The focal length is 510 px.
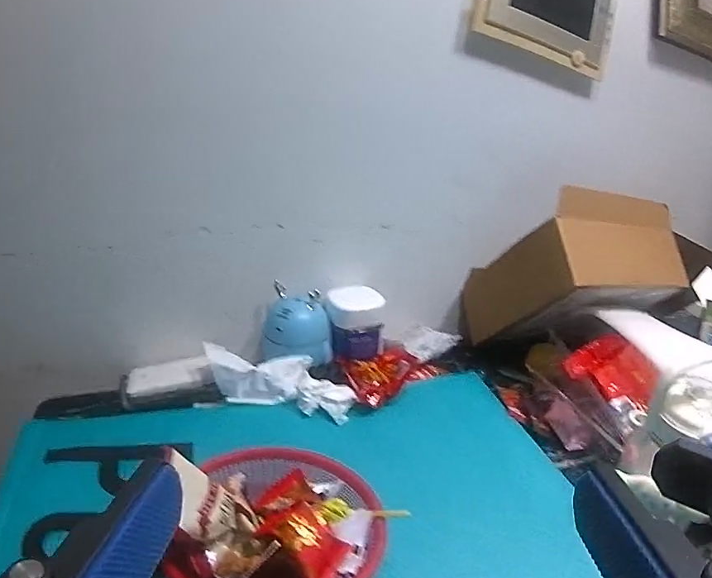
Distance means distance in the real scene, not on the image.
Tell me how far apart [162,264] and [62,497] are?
298 mm

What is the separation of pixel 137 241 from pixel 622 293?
0.589 meters

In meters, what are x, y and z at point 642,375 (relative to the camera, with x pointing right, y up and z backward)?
(0.334, -0.097, -0.519)

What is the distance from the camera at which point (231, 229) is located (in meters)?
0.602

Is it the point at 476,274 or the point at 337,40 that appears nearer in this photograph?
the point at 337,40

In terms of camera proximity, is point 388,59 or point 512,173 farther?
point 512,173

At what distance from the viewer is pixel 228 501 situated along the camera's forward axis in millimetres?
342

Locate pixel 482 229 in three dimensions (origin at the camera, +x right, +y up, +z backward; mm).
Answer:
(181, 87, -713)

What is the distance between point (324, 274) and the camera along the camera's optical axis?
663 mm

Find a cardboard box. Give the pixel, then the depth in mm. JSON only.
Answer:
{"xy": [591, 260], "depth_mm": 538}

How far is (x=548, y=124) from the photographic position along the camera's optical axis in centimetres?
68.3

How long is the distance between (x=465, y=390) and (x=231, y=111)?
440 mm

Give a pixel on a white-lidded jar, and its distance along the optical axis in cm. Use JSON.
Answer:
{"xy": [360, 322], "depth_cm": 63.0}

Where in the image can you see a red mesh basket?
(351, 485)

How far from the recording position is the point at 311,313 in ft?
2.004

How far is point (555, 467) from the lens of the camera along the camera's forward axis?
0.479m

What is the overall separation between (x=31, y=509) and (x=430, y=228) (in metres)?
0.594

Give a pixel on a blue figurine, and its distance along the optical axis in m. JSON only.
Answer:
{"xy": [293, 331], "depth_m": 0.599}

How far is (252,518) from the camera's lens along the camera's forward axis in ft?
1.150

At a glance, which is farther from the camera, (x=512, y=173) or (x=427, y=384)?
(x=512, y=173)

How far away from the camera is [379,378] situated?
595 millimetres

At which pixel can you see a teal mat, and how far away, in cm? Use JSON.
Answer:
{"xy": [459, 475], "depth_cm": 48.0}
